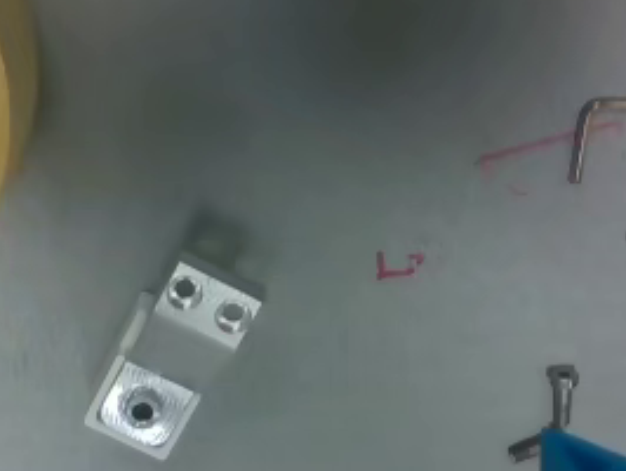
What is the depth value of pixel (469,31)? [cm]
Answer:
33.6
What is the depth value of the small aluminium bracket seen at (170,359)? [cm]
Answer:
32.8
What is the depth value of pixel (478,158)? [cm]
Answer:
34.6
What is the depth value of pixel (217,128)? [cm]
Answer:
33.9
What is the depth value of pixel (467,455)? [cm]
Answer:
37.0
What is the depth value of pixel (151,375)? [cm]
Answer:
33.1
